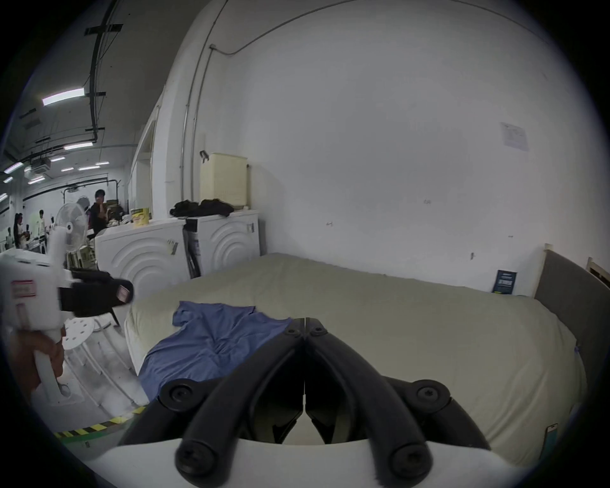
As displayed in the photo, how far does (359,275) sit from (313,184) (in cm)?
72.3

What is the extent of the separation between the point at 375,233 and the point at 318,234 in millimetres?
420

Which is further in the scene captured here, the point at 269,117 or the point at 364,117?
the point at 269,117

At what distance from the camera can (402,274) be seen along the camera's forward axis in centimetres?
104.8

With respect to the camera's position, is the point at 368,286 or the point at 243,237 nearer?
the point at 368,286

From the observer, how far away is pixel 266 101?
1.348 m

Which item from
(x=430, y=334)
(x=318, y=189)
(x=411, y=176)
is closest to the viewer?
(x=430, y=334)

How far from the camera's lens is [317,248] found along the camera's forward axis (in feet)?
4.482

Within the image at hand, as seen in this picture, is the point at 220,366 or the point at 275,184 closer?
the point at 220,366

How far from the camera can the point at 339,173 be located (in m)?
1.159

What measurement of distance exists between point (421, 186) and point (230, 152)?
6.174 ft

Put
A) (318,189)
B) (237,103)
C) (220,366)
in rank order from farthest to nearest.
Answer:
(237,103)
(318,189)
(220,366)

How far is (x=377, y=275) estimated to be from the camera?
3.297 feet

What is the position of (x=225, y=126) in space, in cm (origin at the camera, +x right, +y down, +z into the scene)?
(-94.4, -139.9, 171.5)

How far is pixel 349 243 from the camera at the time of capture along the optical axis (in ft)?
3.999

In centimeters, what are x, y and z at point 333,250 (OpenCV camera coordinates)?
(20.4, 4.6, 129.8)

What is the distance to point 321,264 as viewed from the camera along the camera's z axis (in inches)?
47.46

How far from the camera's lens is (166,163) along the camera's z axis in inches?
54.11

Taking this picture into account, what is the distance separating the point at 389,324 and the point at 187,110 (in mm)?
2526

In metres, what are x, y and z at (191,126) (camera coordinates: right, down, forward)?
(-1.271, -1.311, 1.463)

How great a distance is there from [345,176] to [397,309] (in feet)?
2.889

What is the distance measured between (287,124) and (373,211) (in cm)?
100.5

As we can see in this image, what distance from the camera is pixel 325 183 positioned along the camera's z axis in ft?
4.028
